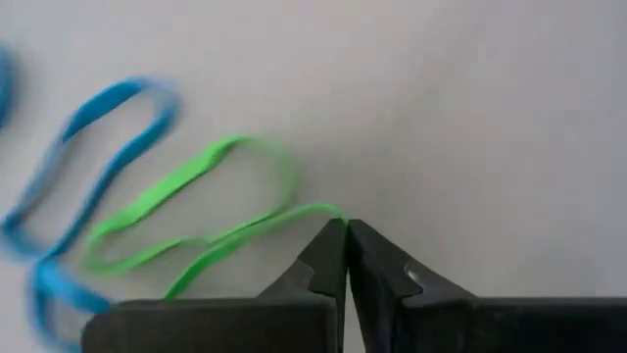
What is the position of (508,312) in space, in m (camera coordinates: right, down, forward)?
(0.021, 0.015, 0.035)

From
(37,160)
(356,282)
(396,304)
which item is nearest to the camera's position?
(396,304)

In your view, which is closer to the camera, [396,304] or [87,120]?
[396,304]

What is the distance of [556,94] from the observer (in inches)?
4.64

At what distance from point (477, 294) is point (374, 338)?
66mm

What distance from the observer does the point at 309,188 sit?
0.374ft

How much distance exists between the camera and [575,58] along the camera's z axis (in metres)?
0.118

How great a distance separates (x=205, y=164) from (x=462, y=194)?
0.094 meters

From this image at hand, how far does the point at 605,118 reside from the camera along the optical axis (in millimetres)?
119

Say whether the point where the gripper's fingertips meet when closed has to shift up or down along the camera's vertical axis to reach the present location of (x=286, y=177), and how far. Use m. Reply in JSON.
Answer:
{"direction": "up", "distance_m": 0.020}

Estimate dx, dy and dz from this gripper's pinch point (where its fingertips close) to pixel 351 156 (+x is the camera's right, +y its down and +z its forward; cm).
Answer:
(0.2, -2.7, 0.5)

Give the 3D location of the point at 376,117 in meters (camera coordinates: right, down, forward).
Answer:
(0.022, -0.023, 0.115)

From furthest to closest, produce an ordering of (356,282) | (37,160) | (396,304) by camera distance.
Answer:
(37,160) → (356,282) → (396,304)

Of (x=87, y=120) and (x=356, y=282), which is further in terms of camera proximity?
(x=87, y=120)

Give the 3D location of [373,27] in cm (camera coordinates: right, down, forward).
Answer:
(2.1, -5.5, 11.4)

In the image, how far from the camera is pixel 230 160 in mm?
111

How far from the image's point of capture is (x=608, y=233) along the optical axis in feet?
0.395

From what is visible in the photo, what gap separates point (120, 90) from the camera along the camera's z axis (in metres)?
0.110

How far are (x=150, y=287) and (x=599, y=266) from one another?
0.547 feet

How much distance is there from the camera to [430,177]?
0.116m

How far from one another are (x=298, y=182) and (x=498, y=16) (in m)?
0.096

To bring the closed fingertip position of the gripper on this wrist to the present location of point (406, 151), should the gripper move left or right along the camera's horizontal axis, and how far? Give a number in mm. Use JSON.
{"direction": "right", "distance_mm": 22}

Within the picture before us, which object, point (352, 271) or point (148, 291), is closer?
point (352, 271)

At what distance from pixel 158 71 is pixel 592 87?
16.0 cm

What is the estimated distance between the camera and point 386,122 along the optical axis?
11.5cm

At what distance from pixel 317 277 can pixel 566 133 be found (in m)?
0.114

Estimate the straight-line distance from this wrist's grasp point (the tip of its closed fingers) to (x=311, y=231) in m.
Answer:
0.013
